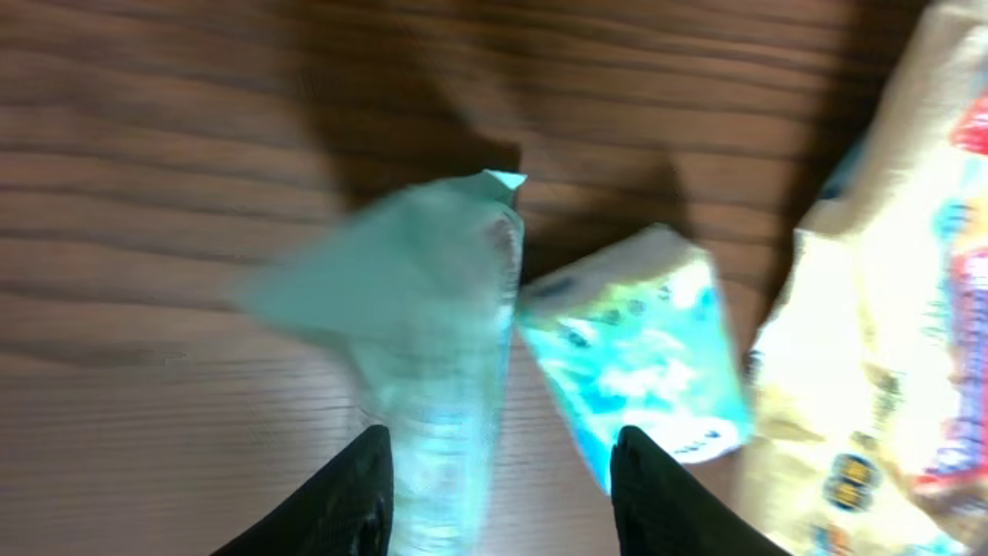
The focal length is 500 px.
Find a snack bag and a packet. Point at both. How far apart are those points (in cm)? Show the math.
Snack bag: pixel (866, 457), depth ≈ 16.2 cm
Packet: pixel (622, 314), depth ≈ 12.8 cm
Offset across the image ≈ 10.2 cm
Depth offset = 16.2 − 12.8 = 3.4 cm
Total distance = √(offset across the image² + depth offset²) = √(10.2² + 3.4²) = 10.8 cm
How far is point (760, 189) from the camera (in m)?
0.159
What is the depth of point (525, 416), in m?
0.175
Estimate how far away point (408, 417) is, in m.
0.154
